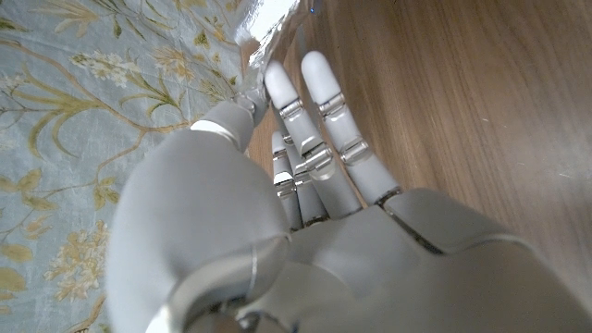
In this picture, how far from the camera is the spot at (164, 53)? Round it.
about 51 centimeters

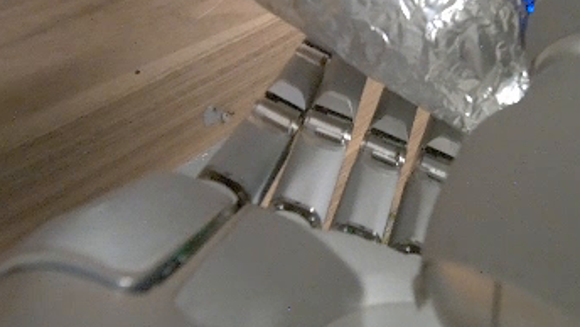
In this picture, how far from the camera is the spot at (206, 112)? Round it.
about 29 centimeters

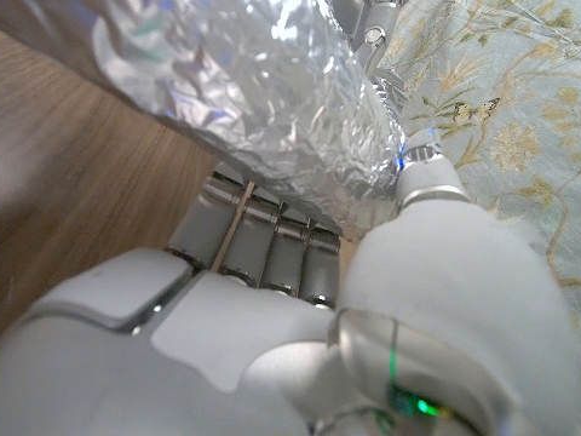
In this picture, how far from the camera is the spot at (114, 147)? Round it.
about 24 centimeters

